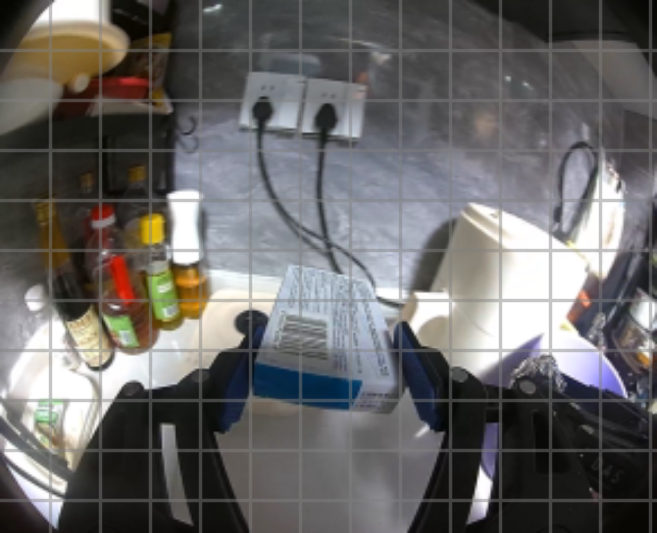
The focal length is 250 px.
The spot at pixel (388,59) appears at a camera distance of 28 centimetres.
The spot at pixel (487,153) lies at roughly 35 centimetres from the camera.
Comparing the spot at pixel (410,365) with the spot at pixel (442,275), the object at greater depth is the spot at pixel (442,275).
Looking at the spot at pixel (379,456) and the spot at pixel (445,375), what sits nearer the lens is the spot at pixel (445,375).
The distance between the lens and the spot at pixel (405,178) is 38 centimetres.
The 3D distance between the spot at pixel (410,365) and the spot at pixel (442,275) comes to 31 centimetres.
